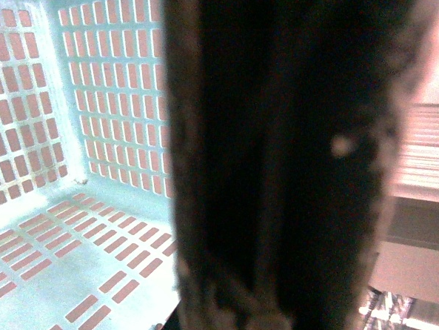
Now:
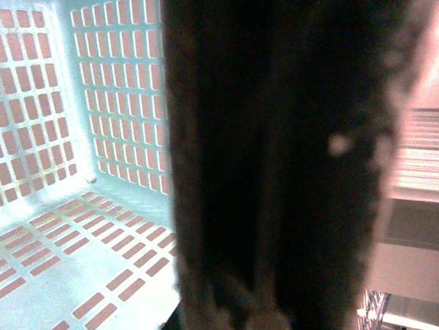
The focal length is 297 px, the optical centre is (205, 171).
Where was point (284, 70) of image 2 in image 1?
on the gripper
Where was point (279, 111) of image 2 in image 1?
on the gripper
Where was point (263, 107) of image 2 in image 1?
on the gripper
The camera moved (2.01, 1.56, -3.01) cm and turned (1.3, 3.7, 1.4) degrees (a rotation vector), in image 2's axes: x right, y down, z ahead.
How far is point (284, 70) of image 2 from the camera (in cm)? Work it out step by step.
Match in image 1: it moves with the camera, so can't triangulate
Estimated depth ≈ 6.3 cm
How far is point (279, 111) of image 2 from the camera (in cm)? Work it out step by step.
Match in image 1: it moves with the camera, so can't triangulate
Estimated depth ≈ 6.7 cm
